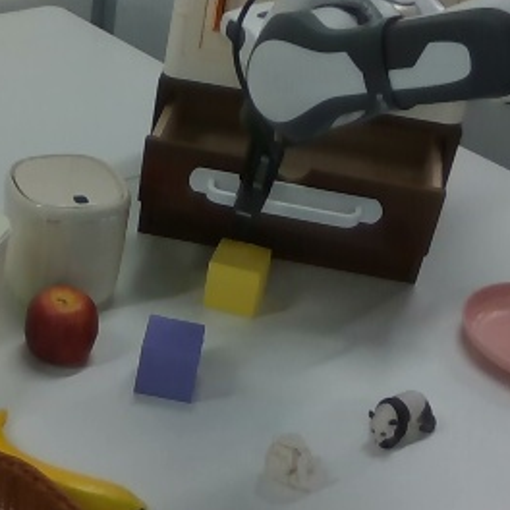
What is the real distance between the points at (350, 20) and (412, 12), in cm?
5.9
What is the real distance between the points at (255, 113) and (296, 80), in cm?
20.4
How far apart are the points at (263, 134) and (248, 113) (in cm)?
2.5
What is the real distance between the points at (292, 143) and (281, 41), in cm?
21.7
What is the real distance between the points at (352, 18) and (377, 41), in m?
0.088
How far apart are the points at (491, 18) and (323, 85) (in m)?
0.146
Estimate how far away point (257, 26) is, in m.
1.080
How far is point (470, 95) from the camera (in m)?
0.798
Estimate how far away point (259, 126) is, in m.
1.110
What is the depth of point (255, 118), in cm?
110.8
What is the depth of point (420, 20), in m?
0.821
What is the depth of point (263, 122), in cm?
110.4
